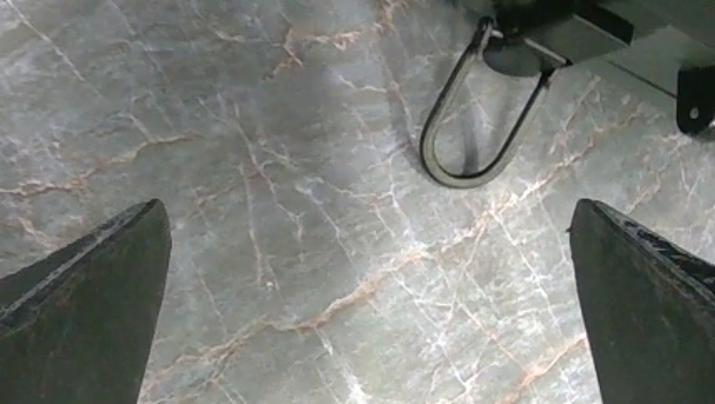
Prompt: Which would the camera see as farther away: pixel [485, 2] or pixel [77, 384]? Answer in a sentence.
Response: Of the two, pixel [485, 2] and pixel [77, 384], the farther is pixel [485, 2].

Prompt: Would pixel [22, 244] be farther from the viewpoint than pixel [368, 157]? Answer yes or no.
Response: no

Prompt: the depth at pixel [667, 37]? Answer in mm. Answer in a sentence.
Response: The camera depth at pixel [667, 37] is 175 millimeters.

Prompt: Quick one: depth of pixel [493, 304]? Answer in mm. Answer in a sentence.
Response: Pixel [493, 304] lies at roughly 211 millimeters from the camera.

Prompt: More than 80 millimeters between the camera and pixel [236, 166]? Answer yes or no.
Response: yes

